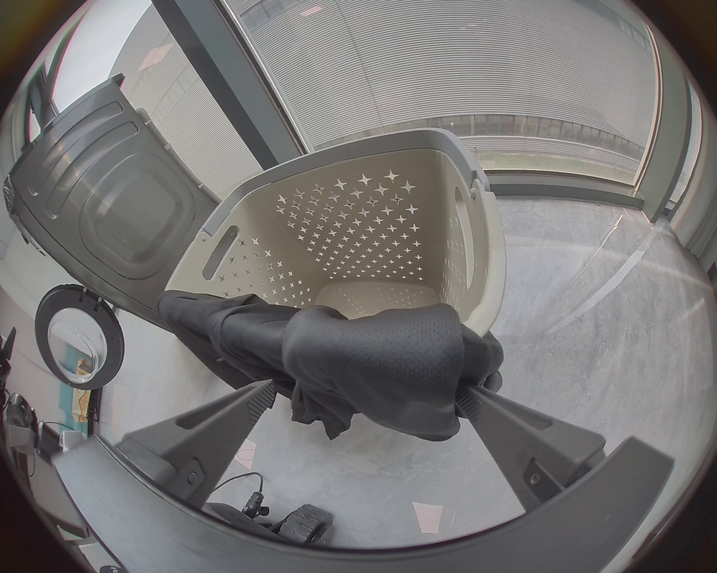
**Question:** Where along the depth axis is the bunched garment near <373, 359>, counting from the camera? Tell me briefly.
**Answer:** Maybe 7.8 centimetres.

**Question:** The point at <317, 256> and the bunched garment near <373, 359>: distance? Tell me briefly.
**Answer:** 40.9 centimetres

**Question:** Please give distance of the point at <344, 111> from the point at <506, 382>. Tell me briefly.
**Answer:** About 82.6 centimetres.

